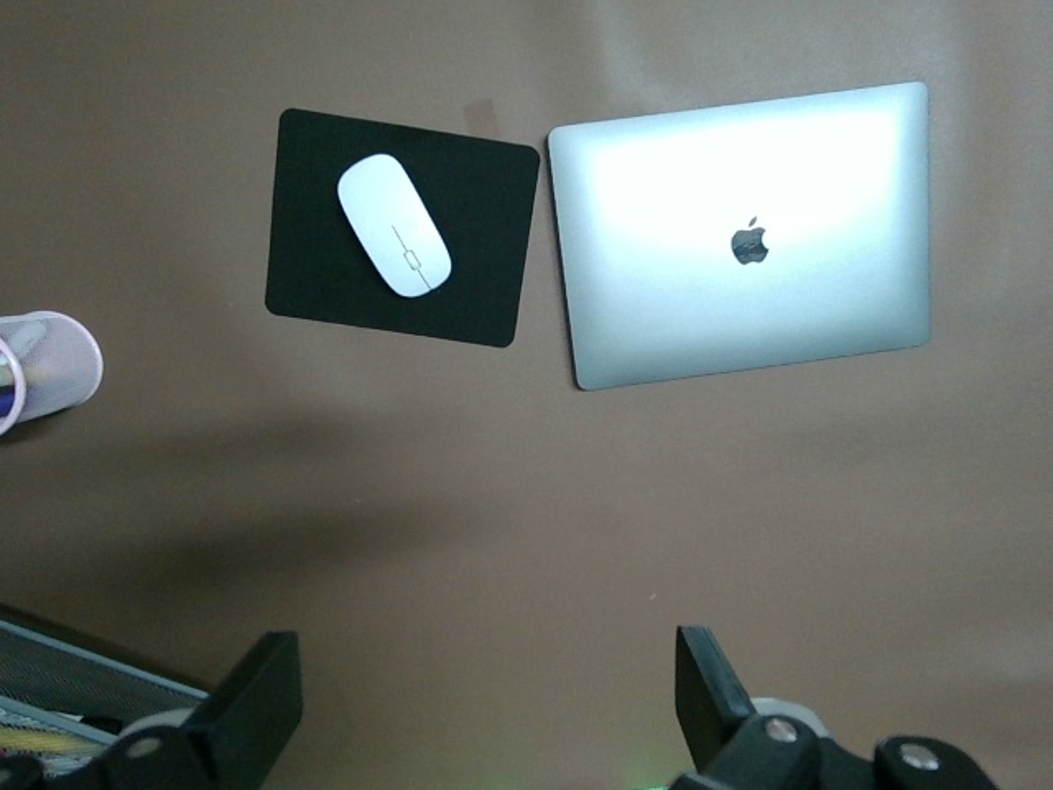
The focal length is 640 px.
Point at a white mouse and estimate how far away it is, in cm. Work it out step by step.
Position in the image: (389, 218)
Endpoints: (358, 161), (428, 290)
Apparent span = sqrt((428 - 358)^2 + (290 - 161)^2) = 147 px
Actual span: about 11.0 cm
Depth = focal length * actual span / apparent span = 640 * 11.0 / 147 = 47.9 cm
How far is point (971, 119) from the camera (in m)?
0.51
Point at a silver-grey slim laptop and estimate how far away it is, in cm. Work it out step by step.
Position in the image: (741, 237)
Endpoints: (563, 259), (927, 214)
Apparent span = sqrt((927 - 563)^2 + (259 - 214)^2) = 367 px
Actual span: about 29.9 cm
Depth = focal length * actual span / apparent span = 640 * 29.9 / 367 = 52.1 cm
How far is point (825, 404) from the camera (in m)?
0.55
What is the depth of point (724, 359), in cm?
53.4
